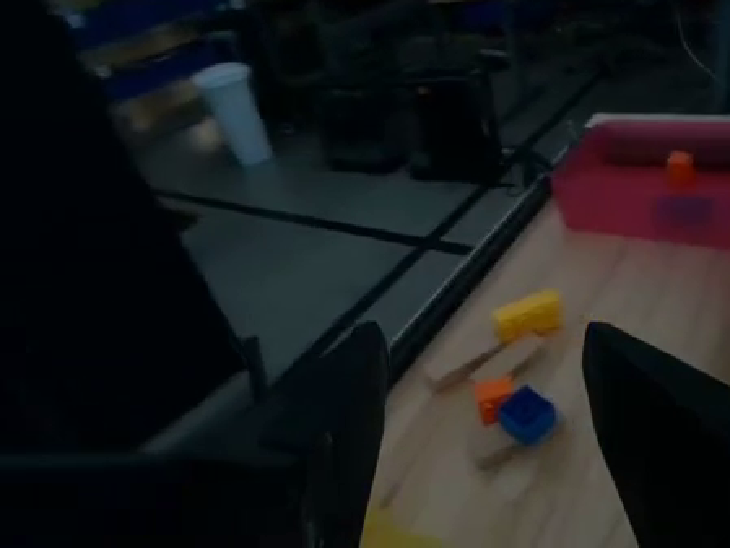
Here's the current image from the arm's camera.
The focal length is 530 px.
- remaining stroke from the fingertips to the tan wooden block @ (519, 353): 12.6 inches
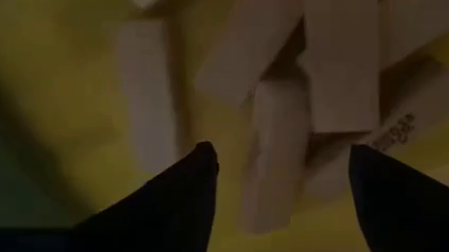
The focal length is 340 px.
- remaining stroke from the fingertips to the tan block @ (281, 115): 1.4 inches
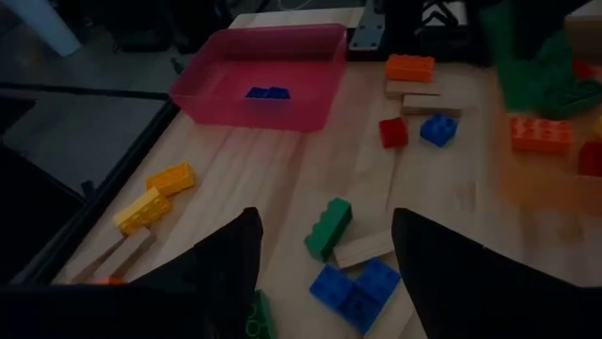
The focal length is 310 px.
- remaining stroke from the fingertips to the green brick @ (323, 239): 6.7 inches
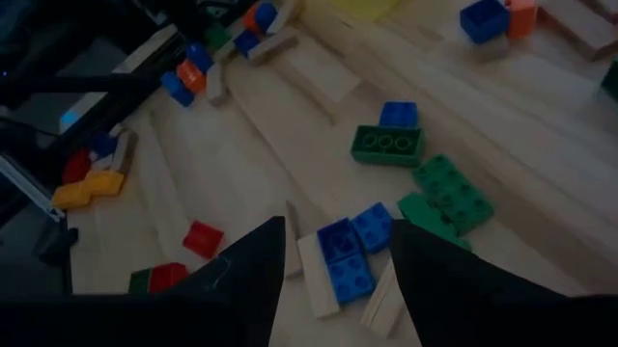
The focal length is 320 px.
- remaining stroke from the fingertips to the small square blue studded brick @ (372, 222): 5.7 inches
